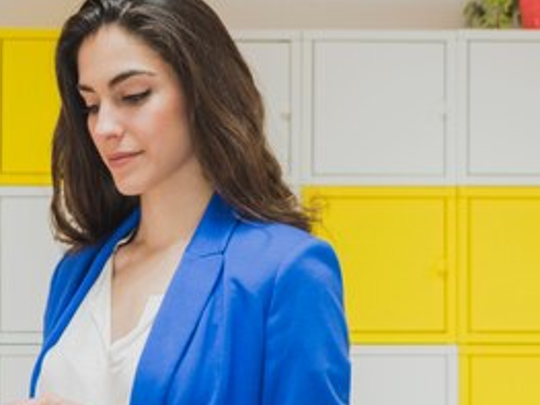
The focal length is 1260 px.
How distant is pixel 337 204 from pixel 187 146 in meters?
1.49

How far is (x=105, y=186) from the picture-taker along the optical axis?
1.84m

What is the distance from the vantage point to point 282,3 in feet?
11.7

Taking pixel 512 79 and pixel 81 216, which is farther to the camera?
pixel 512 79

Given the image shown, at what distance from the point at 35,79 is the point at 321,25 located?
2.95ft

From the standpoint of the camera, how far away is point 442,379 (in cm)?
314

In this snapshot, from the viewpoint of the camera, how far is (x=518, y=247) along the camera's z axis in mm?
3179

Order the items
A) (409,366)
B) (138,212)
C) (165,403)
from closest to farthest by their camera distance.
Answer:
1. (165,403)
2. (138,212)
3. (409,366)

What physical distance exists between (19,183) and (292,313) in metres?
1.66

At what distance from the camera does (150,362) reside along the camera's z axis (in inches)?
61.1

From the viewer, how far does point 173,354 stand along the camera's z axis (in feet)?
5.08

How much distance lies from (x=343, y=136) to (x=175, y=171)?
1484 millimetres

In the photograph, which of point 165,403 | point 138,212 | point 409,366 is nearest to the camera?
point 165,403

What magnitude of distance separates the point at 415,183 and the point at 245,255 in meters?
1.63

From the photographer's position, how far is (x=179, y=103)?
1.65 metres

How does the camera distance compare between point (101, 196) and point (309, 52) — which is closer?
point (101, 196)

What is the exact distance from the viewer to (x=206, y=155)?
5.44ft

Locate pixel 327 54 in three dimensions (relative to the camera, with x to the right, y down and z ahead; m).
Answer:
(0.14, -0.37, 3.16)

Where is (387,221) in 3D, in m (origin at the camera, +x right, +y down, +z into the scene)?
(0.29, 0.05, 3.15)

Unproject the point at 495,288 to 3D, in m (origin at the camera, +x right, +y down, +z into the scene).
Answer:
(0.56, 0.21, 3.17)

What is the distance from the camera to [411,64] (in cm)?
318

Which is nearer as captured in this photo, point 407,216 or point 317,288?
point 317,288

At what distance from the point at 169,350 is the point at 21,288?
5.19 feet
